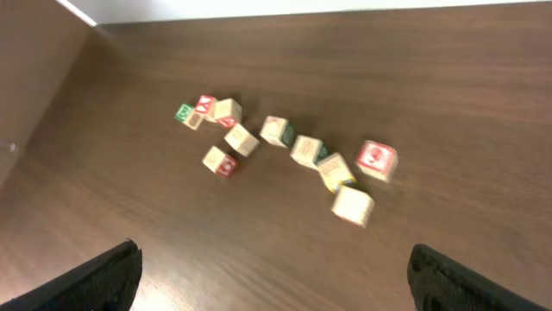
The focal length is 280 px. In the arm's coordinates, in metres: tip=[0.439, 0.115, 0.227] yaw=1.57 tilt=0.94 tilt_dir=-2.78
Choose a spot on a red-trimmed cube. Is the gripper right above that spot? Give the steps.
Red-trimmed cube: pixel (376, 159)
Going straight down, the gripper lands at: (370, 274)
Gap right in the image ≈ 0.025 m
Gap up in the image ≈ 0.111 m
Image right, in the arm's axes = (cos(yaw), sin(yaw)) = (cos(1.57), sin(1.57)) = (0.001, 1.000)
Image up, in the arm's axes = (-sin(yaw), cos(yaw)) = (-1.000, 0.001)
Move = gap right × image right + gap up × image up = 0.025 × (0.001, 1.000) + 0.111 × (-1.000, 0.001) = (-0.111, 0.025) m
Target = tip + move = (0.439, 0.115) + (-0.111, 0.025) = (0.328, 0.140) m
Distance to move = √((-0.111)² + 0.025²) = 0.114 m
Lined up (within 0.02 m)? 0.114 ≥ 0.02, so no
